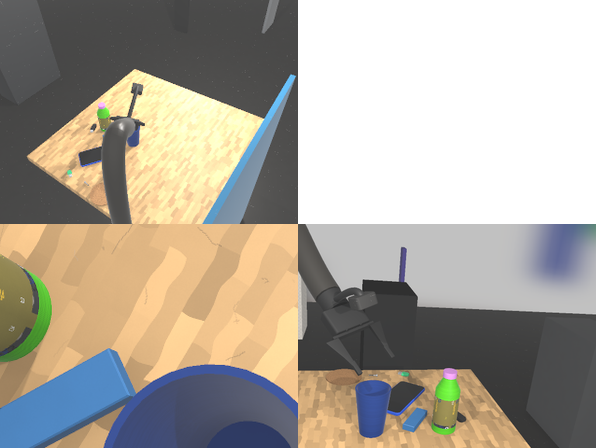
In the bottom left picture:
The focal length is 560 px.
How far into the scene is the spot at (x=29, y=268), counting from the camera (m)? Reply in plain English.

The estimated depth of the spot at (x=29, y=268) from the camera is 0.326 m.

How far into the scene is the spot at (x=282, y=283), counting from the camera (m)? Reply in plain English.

The estimated depth of the spot at (x=282, y=283) from the camera is 0.281 m.

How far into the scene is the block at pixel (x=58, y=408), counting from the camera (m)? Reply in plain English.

The estimated depth of the block at pixel (x=58, y=408) from the camera is 0.289 m.

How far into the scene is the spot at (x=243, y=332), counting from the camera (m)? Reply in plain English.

The estimated depth of the spot at (x=243, y=332) from the camera is 0.283 m.

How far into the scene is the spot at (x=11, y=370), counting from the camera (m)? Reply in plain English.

The estimated depth of the spot at (x=11, y=370) from the camera is 0.317 m.

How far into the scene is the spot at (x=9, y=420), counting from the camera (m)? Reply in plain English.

The estimated depth of the spot at (x=9, y=420) from the camera is 0.296 m.

